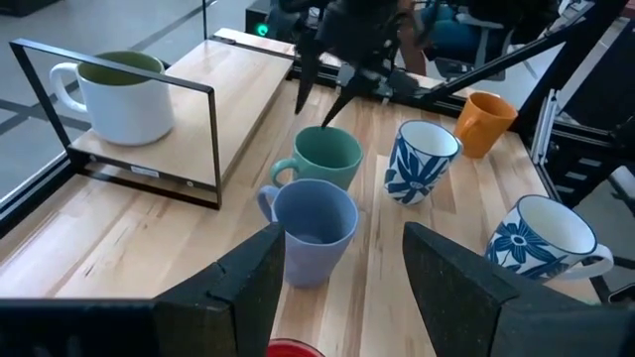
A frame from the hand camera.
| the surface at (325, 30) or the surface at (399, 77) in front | The surface at (325, 30) |
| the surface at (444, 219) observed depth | 0.49 m |
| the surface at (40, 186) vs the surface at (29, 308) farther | The surface at (40, 186) |
